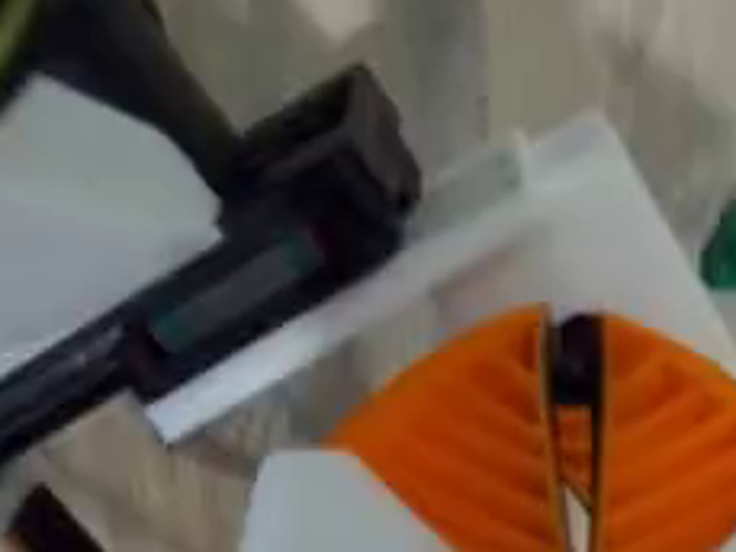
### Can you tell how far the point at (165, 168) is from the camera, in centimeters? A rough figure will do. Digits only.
17

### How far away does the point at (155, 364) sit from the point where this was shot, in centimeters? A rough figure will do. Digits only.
19

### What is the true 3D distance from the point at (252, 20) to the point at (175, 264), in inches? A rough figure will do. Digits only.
8

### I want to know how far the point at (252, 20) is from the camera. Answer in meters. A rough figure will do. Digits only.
0.37

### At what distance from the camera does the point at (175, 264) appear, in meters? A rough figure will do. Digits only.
0.18

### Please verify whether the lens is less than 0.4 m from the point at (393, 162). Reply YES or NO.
YES

